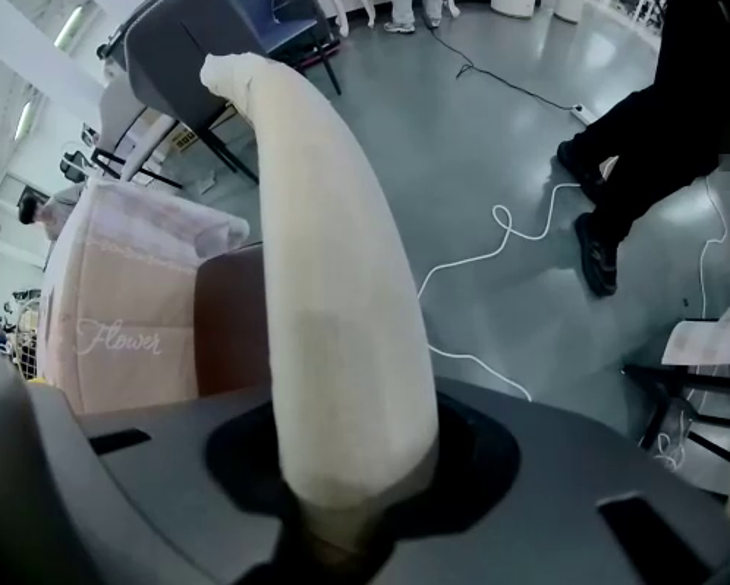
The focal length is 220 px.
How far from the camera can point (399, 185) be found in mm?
770

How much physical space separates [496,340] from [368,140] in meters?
0.94

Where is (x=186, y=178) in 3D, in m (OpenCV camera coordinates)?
(-1.219, -0.739, 1.133)

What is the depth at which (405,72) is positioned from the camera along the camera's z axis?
864mm

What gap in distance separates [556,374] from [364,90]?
1523mm

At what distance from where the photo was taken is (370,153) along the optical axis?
824mm

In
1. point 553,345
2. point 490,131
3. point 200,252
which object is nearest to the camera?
point 200,252

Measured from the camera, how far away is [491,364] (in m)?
0.62

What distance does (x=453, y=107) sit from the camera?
0.77 m

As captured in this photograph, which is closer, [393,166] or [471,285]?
[471,285]

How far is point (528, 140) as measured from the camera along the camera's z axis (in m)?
0.67

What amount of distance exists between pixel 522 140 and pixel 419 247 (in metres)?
0.68

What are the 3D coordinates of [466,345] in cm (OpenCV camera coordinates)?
(31.0, 16.7, 64.3)

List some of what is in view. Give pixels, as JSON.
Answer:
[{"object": "seat", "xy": [230, 323]}]

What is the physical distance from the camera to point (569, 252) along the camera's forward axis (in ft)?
1.95

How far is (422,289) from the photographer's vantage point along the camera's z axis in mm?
699

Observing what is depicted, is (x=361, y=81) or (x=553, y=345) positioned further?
(x=361, y=81)

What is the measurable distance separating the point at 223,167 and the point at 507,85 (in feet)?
5.41
